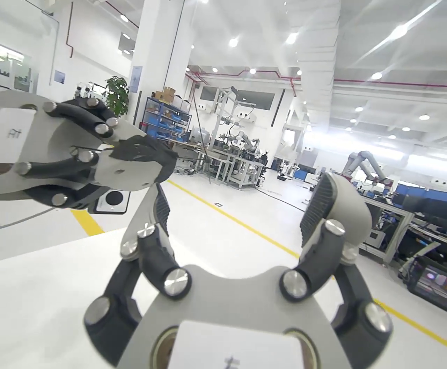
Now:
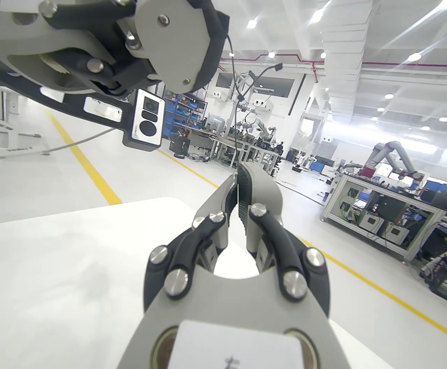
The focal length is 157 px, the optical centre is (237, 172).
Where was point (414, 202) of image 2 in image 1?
[387, 207]
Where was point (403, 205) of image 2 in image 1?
[379, 210]
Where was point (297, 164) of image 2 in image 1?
[282, 173]
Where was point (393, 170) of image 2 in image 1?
[367, 177]
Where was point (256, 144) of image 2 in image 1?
[240, 155]
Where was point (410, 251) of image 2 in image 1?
[388, 253]
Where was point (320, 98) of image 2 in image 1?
[299, 110]
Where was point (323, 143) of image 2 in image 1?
[305, 151]
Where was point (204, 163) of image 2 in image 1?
[188, 176]
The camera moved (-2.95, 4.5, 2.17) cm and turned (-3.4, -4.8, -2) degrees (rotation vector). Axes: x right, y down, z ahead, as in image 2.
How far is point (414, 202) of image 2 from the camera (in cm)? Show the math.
Same point in image 1: (387, 207)
Lens distortion: small
Corrected for the turn = (387, 207) rotated by (3.4, 4.8, 2) degrees = (411, 206)
Shift in y = 206 − 202 = 4 px, too small to triangulate
Estimated depth ≈ 223.2 cm
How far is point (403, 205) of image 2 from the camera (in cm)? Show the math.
Same point in image 1: (379, 210)
Lens distortion: small
Corrected for the turn = (379, 210) rotated by (3.4, 4.8, 2) degrees = (401, 209)
Shift in y = 209 − 205 = 4 px, too small to triangulate
Estimated depth ≈ 242.2 cm
